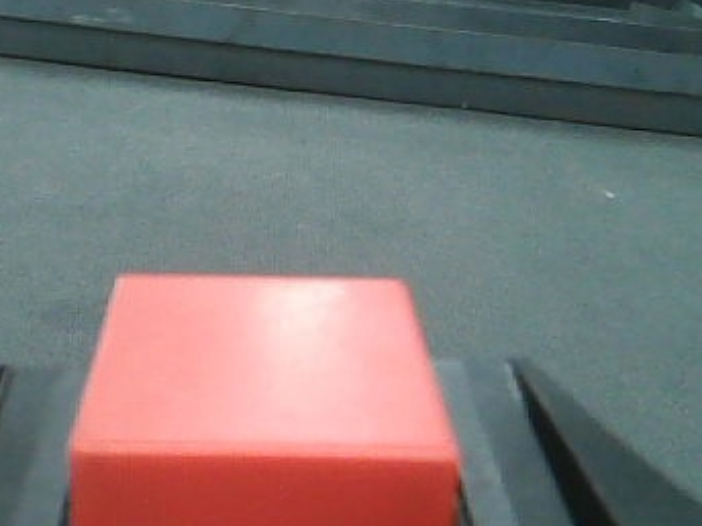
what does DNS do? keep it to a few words Translates domain names to IP addresses
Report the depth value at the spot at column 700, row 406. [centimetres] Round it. 58 cm
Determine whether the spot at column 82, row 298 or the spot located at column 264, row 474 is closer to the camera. The spot located at column 264, row 474
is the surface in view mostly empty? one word Yes
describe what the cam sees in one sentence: A red block sits between dark gripper fingers at the bottom of the frame, over a plain grey-green surface with a dark ledge along the top.
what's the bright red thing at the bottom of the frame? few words A red block
